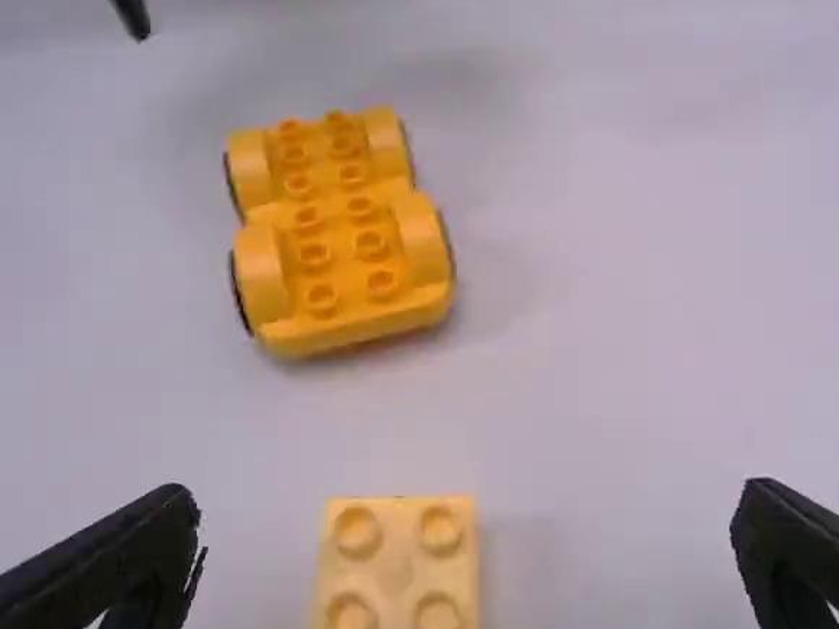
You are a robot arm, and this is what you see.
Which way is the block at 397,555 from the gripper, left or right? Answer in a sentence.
Relative to my fingers, the block at 397,555 is on my left.
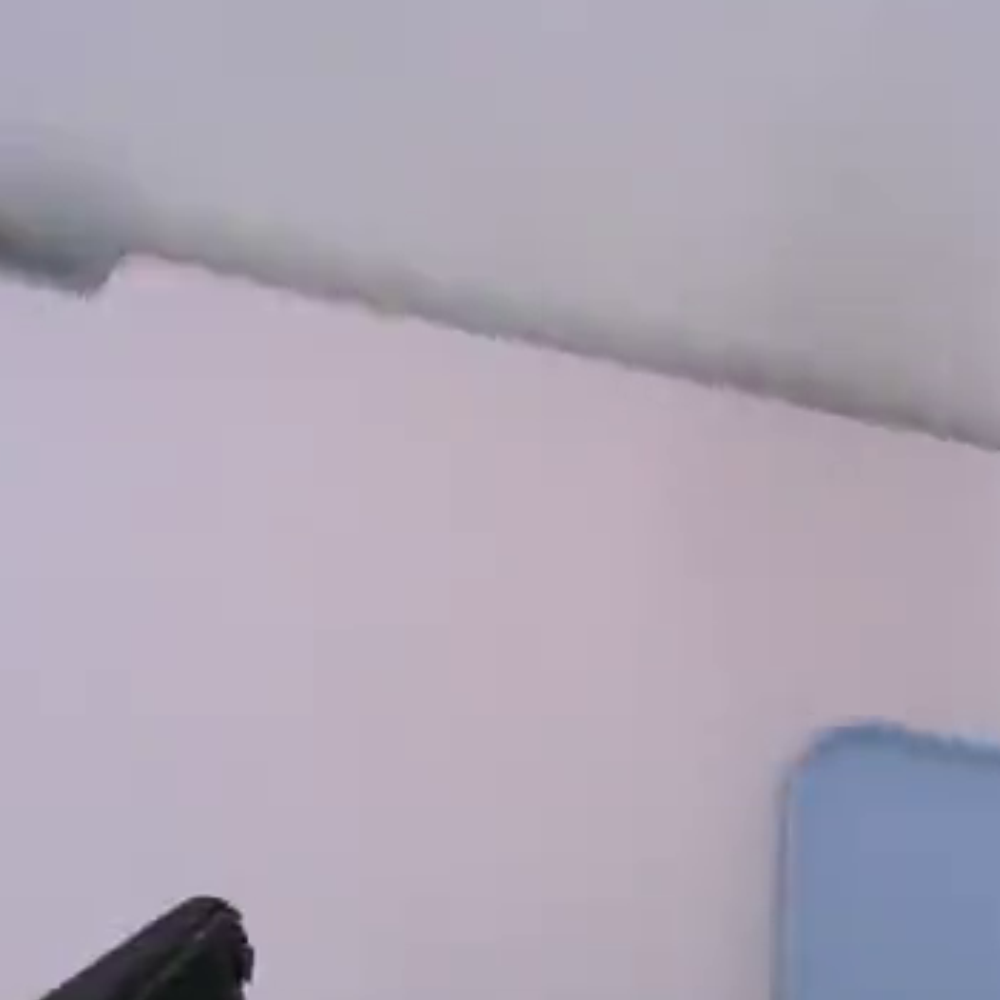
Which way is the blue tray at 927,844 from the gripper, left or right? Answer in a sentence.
Relative to my fingers, the blue tray at 927,844 is on my right.
